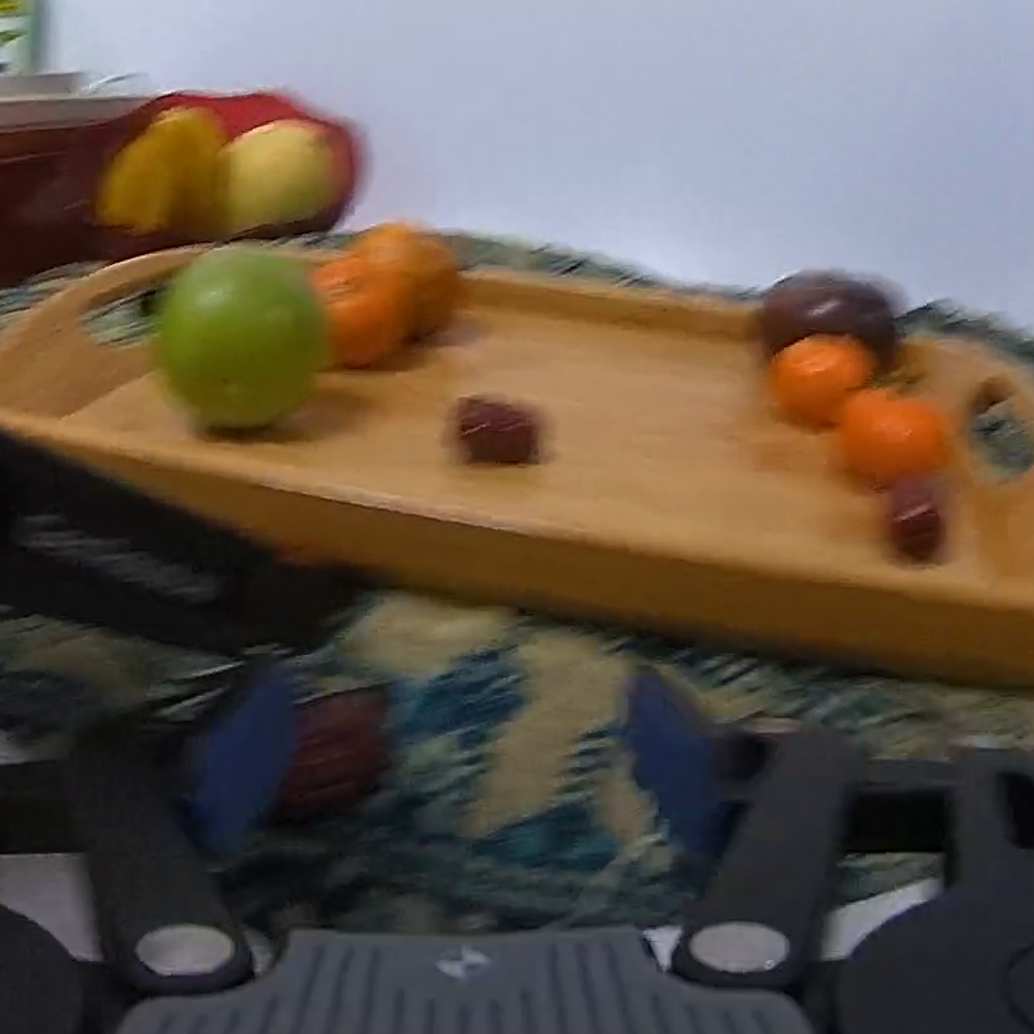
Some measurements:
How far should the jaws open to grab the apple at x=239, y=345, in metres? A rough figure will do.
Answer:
0.05
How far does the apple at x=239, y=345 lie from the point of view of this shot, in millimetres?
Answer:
279
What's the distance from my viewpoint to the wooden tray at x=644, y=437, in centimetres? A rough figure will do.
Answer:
32
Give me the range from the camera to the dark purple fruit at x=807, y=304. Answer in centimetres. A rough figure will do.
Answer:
37
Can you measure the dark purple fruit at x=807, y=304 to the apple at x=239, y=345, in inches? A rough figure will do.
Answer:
9
